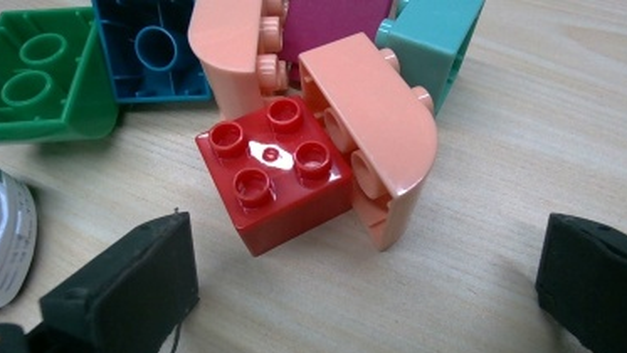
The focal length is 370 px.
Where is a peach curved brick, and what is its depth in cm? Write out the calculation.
Location: (374, 113)
Opposite edges: (343, 151), (433, 110)
Size in pixels = sqrt((433 - 343)^2 + (151 - 110)^2) = 99 px
Physical size ≈ 2.3 cm
Distance from the camera = focal length * physical size / size in pixels = 370 * 2.3 / 99 = 8.6 cm
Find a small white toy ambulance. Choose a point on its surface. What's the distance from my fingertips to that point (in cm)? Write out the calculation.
Where the fingertips would meet: pixel (361, 222), depth ≈ 11.2 cm
Small white toy ambulance: pixel (4, 200), depth ≈ 9.6 cm
Forward = object depth - fingertip depth = 9.6 - 11.2 = -1.6 cm
Right of the fingertips ≈ -9.5 cm
Down from the fingertips ≈ -0.7 cm
Straight-line distance = sqrt(forward^2 + right^2 + down^2) = sqrt((-1.6)^2 + (-9.5)^2 + (-0.7)^2) = 9.7 cm
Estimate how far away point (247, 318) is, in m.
0.094
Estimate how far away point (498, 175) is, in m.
0.114
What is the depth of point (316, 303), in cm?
9.6
